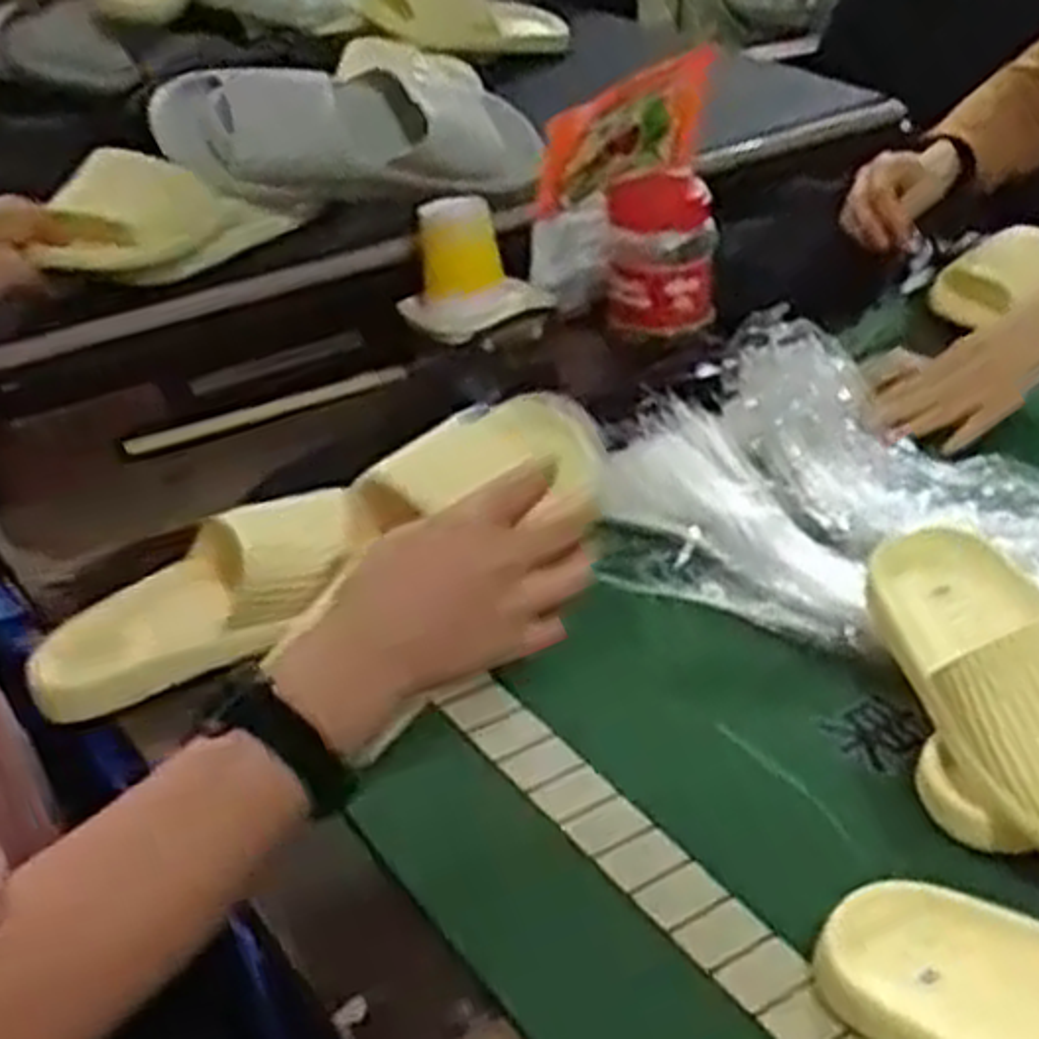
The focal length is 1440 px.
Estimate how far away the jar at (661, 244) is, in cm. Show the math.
Endpoints: (668, 169), (665, 341)
True span ≈ 14.6 cm
Span in pixels = √((668 − 665)² + (341 − 169)²) = 172 px
Distance = focal length × true span / span in pixels = 1440 × 14.6 / 172 = 122.2 cm
